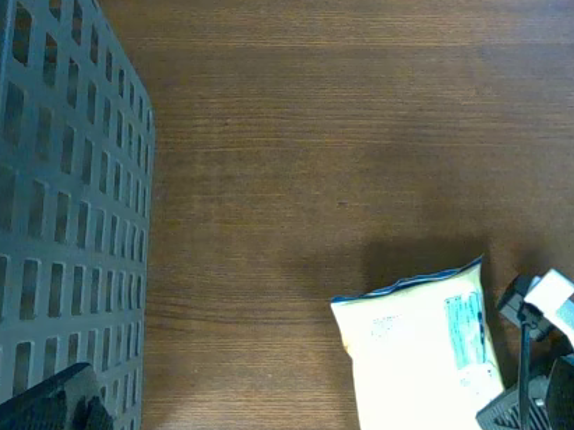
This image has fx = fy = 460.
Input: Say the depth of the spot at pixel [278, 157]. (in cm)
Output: 44.0 centimetres or so.
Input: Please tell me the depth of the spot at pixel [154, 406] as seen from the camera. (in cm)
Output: Maybe 40.7 centimetres.
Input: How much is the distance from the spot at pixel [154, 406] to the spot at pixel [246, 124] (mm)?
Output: Approximately 272 millimetres.
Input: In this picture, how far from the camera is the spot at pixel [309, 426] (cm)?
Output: Looks like 39.0 centimetres.
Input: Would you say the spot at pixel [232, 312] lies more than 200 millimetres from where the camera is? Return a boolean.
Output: True
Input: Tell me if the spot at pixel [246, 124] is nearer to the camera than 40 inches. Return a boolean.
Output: True
